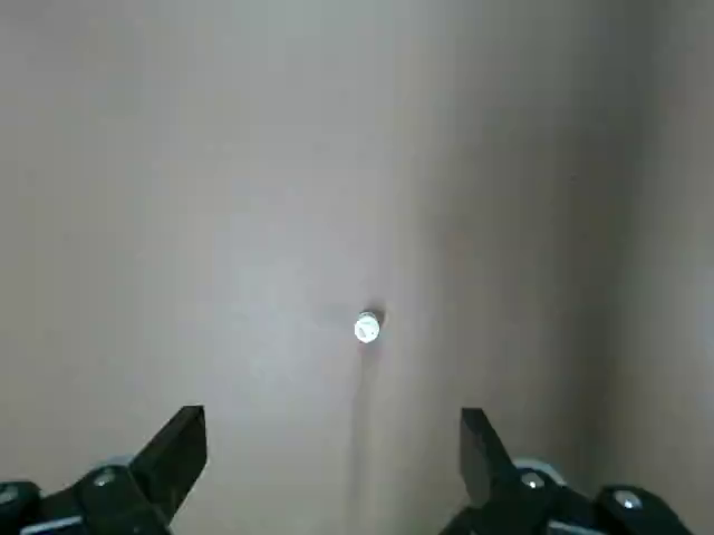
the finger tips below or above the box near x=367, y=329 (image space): below
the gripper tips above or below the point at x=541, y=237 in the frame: below
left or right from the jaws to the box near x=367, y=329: right
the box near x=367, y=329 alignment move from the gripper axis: 1.3 cm right, 7.7 cm down
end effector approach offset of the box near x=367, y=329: 41.7 cm
